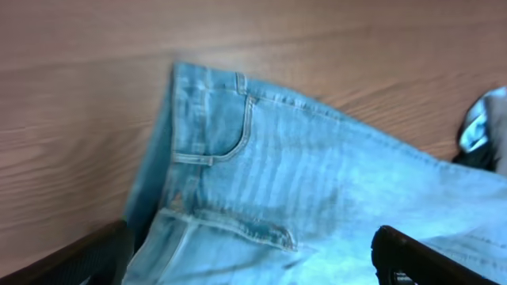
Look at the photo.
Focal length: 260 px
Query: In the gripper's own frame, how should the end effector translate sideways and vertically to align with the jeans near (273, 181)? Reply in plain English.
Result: It's 0.028 meters right and 0.142 meters down.
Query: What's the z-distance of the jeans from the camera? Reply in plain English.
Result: About 0.374 meters.
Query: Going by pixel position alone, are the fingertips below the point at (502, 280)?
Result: No.
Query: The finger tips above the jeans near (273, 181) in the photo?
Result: No.
